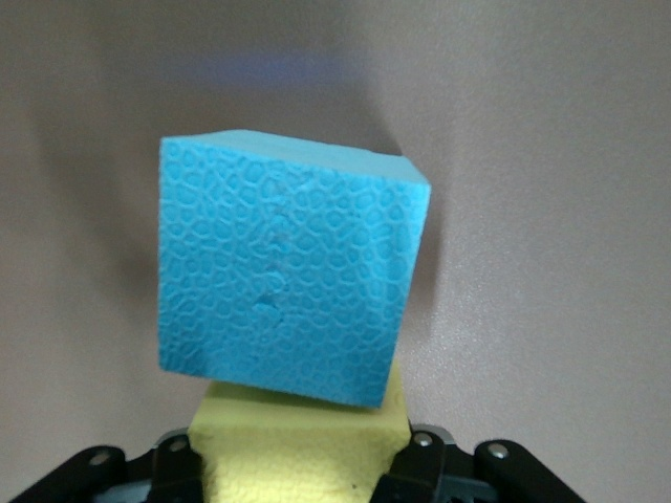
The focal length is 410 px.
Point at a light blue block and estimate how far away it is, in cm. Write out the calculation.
Location: (289, 236)
Edge pixels: (159, 241), (409, 286)
Apparent size = √((409 − 159)² + (286 − 241)²) = 254 px
Physical size ≈ 5.8 cm
Depth = focal length × physical size / apparent size = 410 × 5.8 / 254 = 9.4 cm
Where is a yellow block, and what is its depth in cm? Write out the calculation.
Location: (274, 447)
Edge pixels: (198, 452), (408, 429)
Apparent size = √((408 − 198)² + (452 − 429)²) = 211 px
Physical size ≈ 5.6 cm
Depth = focal length × physical size / apparent size = 410 × 5.6 / 211 = 10.9 cm
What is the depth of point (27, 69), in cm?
14.2
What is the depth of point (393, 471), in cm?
9.9
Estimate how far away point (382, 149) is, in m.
0.145
